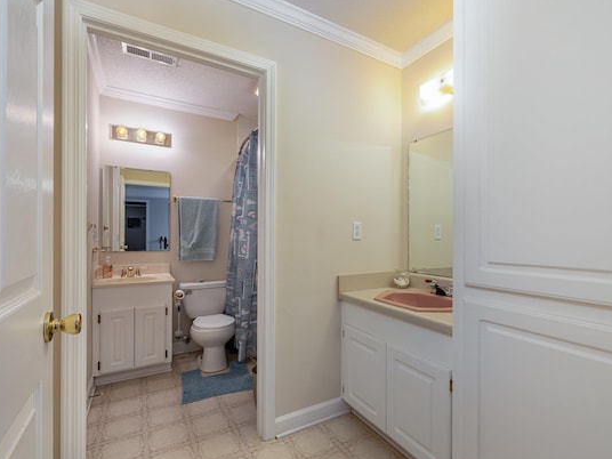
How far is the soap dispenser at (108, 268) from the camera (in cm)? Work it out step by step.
Opposite edges: (107, 255), (107, 278)
Physical size ≈ 20.7 cm
Apparent size = 278 − 255 = 23 px
Focal length ≈ 290 px
Distance = focal length × physical size / apparent size = 290 × 20.7 / 23 = 261.0 cm
